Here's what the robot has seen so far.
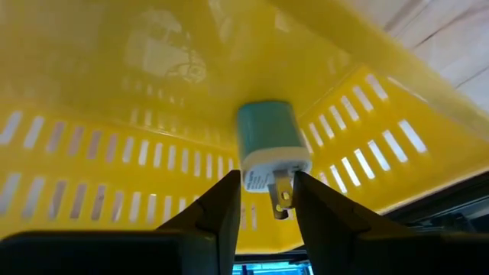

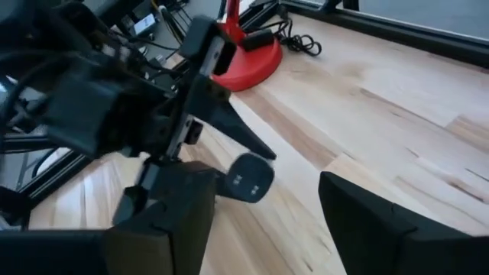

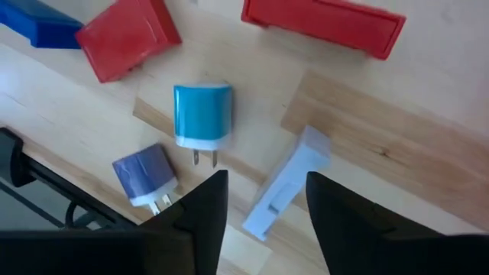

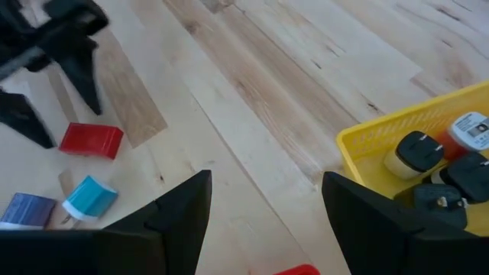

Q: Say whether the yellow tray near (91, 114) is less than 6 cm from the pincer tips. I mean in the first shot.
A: No.
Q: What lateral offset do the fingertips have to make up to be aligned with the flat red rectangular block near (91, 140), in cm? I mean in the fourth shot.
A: Left 17.9 cm.
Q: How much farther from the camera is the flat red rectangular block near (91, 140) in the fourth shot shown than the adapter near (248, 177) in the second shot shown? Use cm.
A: 10.2 cm.
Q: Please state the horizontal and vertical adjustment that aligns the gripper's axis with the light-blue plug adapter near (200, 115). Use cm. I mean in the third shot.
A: Left 3.4 cm, then up 2.1 cm.
